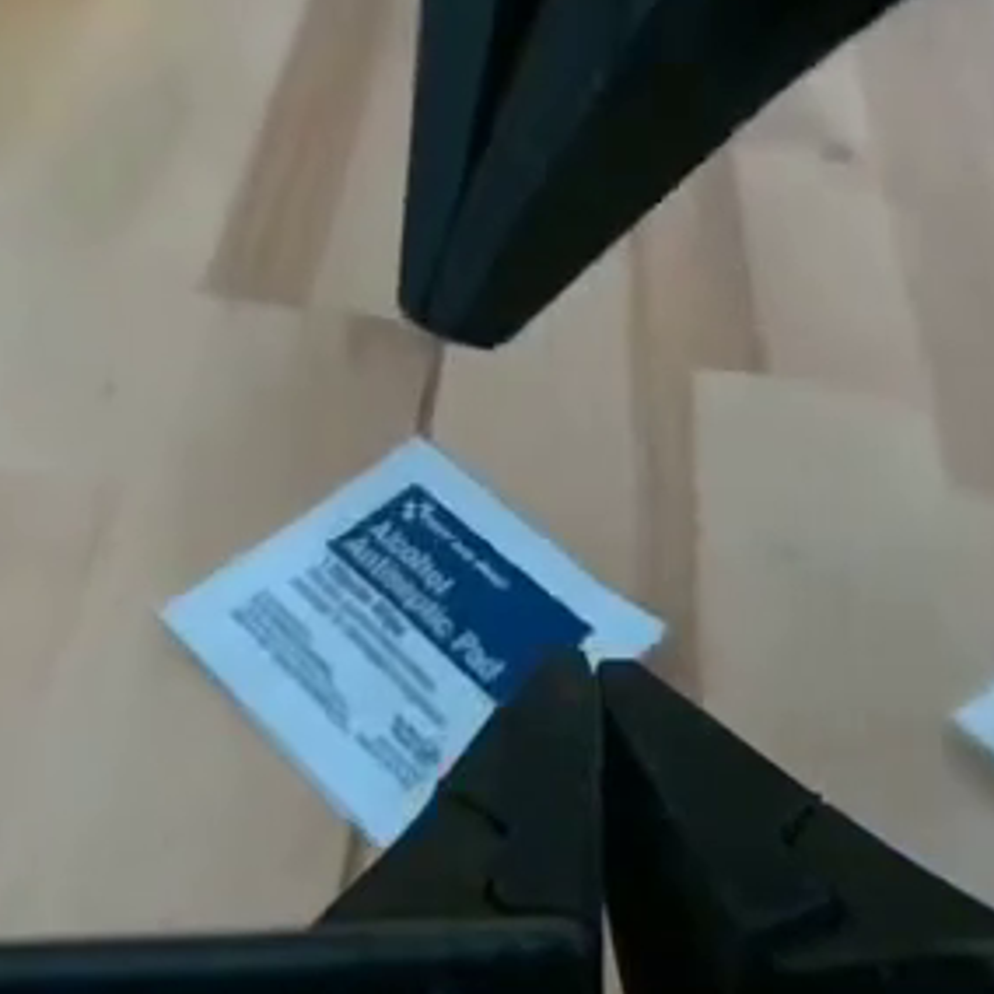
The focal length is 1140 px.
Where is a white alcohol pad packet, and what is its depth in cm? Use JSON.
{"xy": [411, 628], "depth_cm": 16.1}
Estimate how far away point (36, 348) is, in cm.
18.4
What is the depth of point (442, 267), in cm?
11.9
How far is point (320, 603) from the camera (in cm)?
16.2
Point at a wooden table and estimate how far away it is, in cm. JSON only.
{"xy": [40, 323], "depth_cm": 18.7}
